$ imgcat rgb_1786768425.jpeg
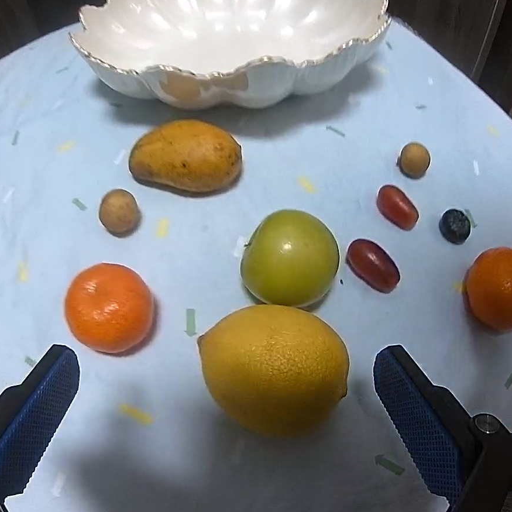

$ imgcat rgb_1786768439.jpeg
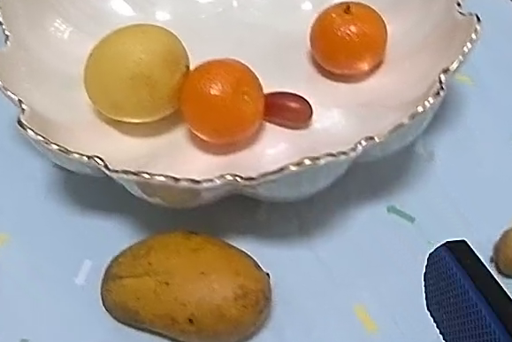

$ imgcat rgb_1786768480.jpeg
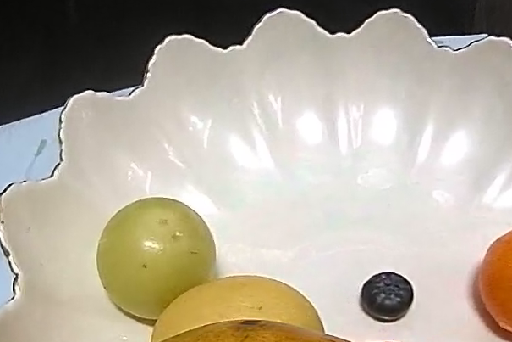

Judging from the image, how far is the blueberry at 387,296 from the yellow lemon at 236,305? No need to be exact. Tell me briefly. It's about 8 cm.
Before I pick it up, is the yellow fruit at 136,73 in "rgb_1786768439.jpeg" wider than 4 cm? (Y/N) Y.
